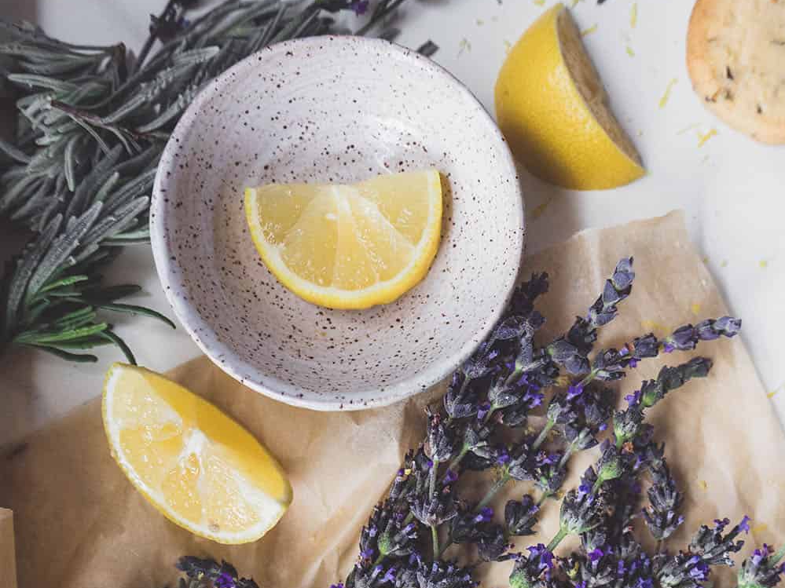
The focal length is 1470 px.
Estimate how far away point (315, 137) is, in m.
0.44
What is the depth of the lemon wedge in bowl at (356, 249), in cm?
43.8
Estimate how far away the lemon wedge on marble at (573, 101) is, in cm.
45.3
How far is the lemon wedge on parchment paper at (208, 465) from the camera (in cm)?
42.7
